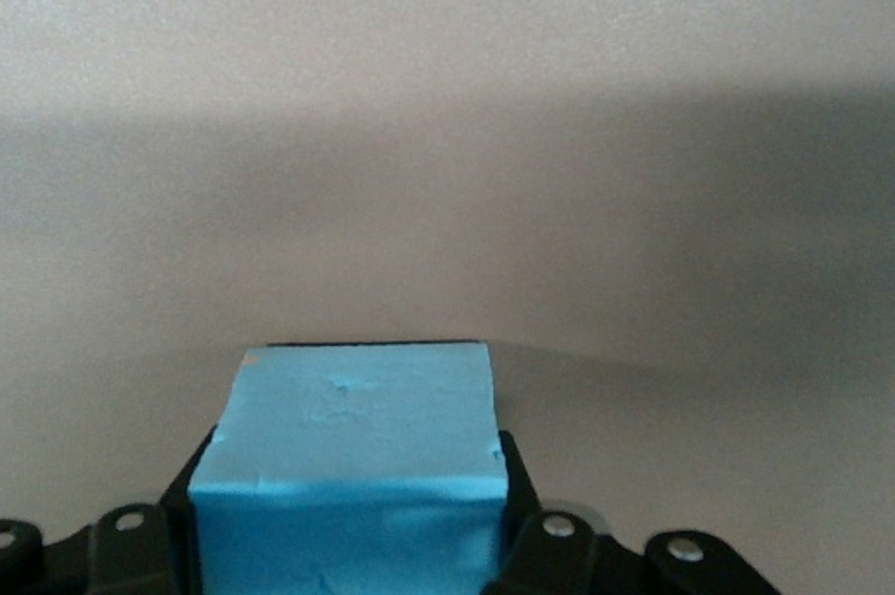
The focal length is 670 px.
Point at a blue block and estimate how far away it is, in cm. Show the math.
Location: (350, 485)
Edge pixels: (191, 489), (506, 489)
Size in the image = 506 − 191 = 315 px
Real size ≈ 5.8 cm
Depth = focal length × real size / size in the image = 670 × 5.8 / 315 = 12.3 cm
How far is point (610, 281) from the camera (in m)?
0.171
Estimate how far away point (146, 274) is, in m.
0.172
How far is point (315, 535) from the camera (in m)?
0.123
